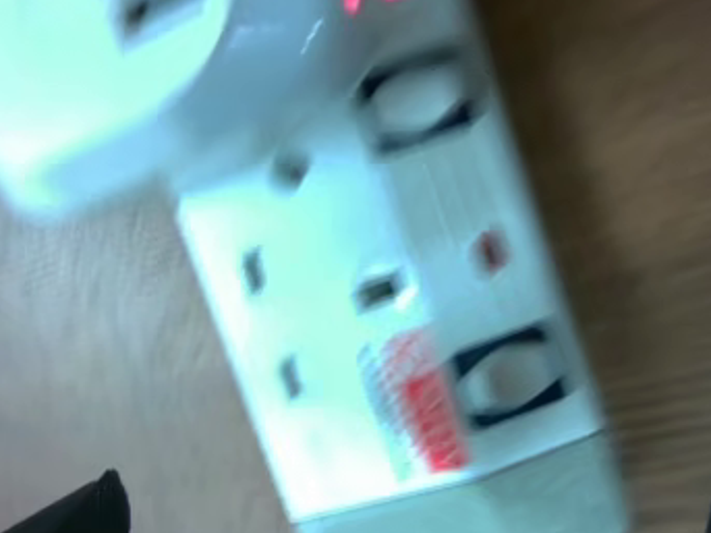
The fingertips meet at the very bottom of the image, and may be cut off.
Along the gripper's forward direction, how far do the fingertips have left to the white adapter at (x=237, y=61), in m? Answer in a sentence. Looking down the gripper's axis, the fingertips are behind the white adapter at (x=237, y=61) by 0.027 m.
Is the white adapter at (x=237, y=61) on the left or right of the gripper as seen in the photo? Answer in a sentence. The side of the gripper that the white adapter at (x=237, y=61) is on is the left.
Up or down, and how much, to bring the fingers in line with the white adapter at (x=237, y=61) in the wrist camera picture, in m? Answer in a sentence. Aligning the fingers with the white adapter at (x=237, y=61), as seen in the wrist camera, takes a vertical move of 0.058 m up.
